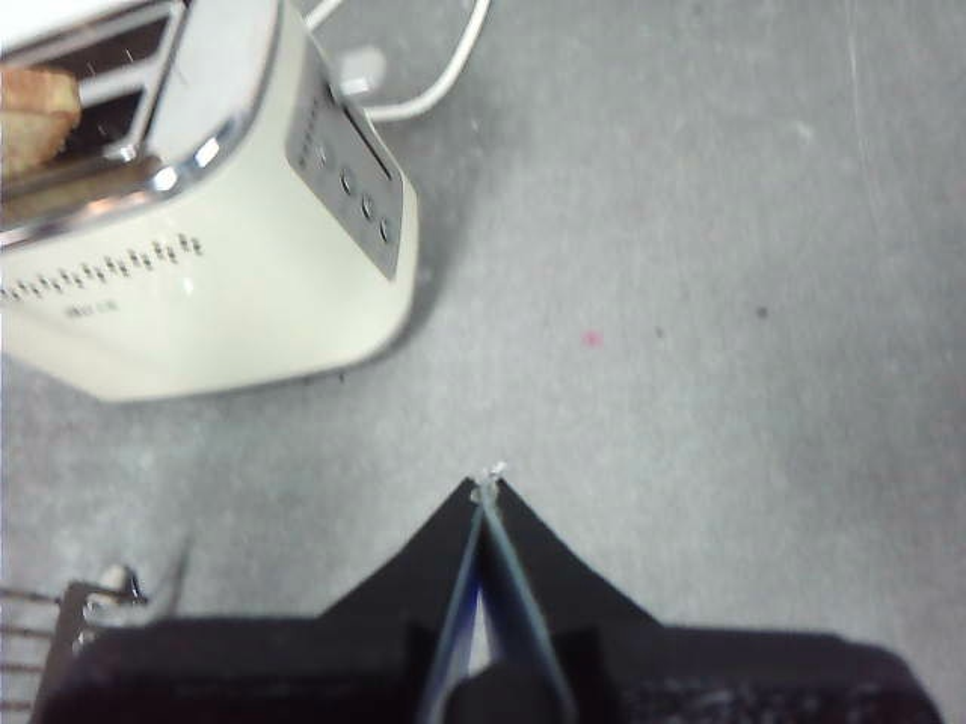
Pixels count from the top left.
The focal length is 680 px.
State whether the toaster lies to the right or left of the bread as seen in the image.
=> Right.
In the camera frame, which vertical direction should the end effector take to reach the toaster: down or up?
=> Up.
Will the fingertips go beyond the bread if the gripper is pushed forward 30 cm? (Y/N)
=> Y.
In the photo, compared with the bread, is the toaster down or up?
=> Down.
